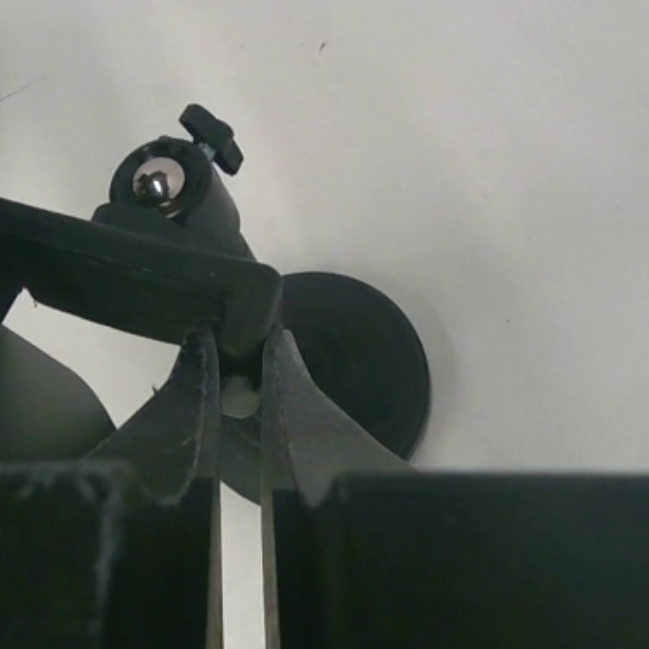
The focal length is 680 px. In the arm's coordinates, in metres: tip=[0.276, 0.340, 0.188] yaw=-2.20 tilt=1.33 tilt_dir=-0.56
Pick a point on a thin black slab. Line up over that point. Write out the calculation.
Thin black slab: at (113, 266)
Going straight down, the gripper lands at: (244, 345)
Offset right in the image ≈ -0.022 m
Offset up in the image ≈ 0.013 m
Image right, in the arm's axes = (cos(yaw), sin(yaw)) = (cos(-2.20), sin(-2.20)) = (-0.589, -0.808)
Image up, in the arm's axes = (-sin(yaw), cos(yaw)) = (0.808, -0.589)
Move = offset right · image right + offset up · image up = -0.022 · (-0.589, -0.808) + 0.013 · (0.808, -0.589) = (0.023, 0.010) m
Target = tip + move = (0.276, 0.340) + (0.023, 0.010) = (0.299, 0.350) m
Length of the move = √(0.023² + 0.010²) = 0.025 m
Lined up to begin with (within 0.02 m)? 0.025 ≥ 0.02, so no
